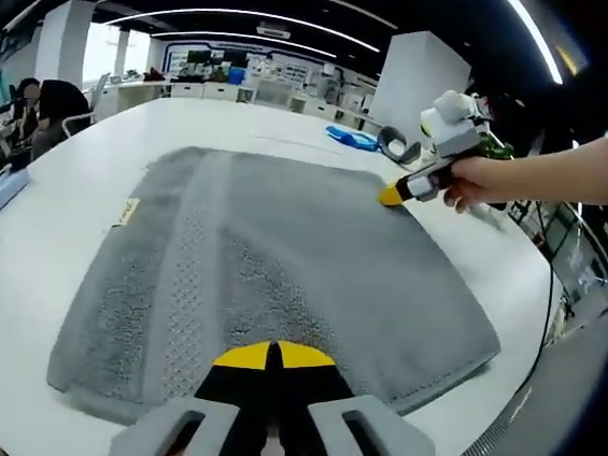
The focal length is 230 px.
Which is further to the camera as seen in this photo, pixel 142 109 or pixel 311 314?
pixel 142 109

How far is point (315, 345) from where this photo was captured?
0.122 meters

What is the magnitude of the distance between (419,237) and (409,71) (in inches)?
138.79

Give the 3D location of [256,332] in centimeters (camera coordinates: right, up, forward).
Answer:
(-2.7, -6.1, 12.0)

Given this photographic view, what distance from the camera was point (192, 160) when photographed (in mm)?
268

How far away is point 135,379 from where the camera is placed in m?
0.074

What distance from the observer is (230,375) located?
6.9cm

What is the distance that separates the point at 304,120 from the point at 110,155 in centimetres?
71.6

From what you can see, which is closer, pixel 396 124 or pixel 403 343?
pixel 403 343

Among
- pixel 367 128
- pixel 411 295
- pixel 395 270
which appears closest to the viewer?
pixel 411 295

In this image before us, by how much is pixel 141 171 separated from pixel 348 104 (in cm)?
371.3

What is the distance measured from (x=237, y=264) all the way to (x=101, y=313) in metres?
0.103

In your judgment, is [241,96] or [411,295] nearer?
[411,295]

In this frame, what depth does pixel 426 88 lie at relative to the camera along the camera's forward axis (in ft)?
8.020

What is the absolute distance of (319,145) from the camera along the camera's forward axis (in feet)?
1.778

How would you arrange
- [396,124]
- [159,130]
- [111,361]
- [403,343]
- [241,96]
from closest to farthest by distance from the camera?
[111,361] < [403,343] < [159,130] < [241,96] < [396,124]

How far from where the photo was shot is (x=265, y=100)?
2342 millimetres

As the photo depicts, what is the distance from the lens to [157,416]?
0.126 ft

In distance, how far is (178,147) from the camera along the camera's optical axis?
0.319 m

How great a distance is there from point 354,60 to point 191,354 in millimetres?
6608

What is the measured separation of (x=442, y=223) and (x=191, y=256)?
1.403 ft

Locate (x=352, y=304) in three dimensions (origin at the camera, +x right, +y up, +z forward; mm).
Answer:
(36, -55, 157)

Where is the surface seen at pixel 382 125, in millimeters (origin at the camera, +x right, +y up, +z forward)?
(1121, 1438, 2844)
